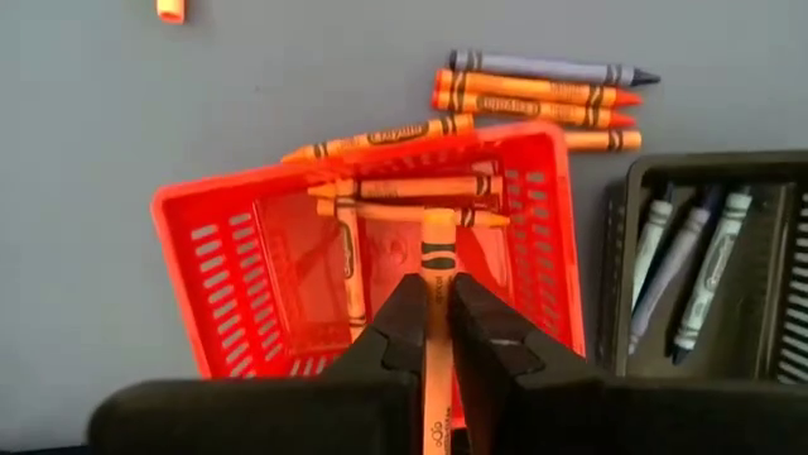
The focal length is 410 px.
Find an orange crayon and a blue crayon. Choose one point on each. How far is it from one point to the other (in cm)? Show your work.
Orange crayon: at (596, 96), depth ≈ 17.9 cm
Blue crayon: at (688, 234), depth ≈ 18.9 cm
Gap across the image ≈ 7.7 cm
Depth gap = 18.9 - 17.9 = 1.0 cm
Straight-line distance = √(gap across the image² + depth gap²) = √(7.7² + 1.0²) = 7.8 cm
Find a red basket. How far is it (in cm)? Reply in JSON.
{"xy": [250, 245], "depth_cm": 19.9}
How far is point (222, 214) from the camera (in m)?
0.183
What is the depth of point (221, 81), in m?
0.190
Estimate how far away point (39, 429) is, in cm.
24.7
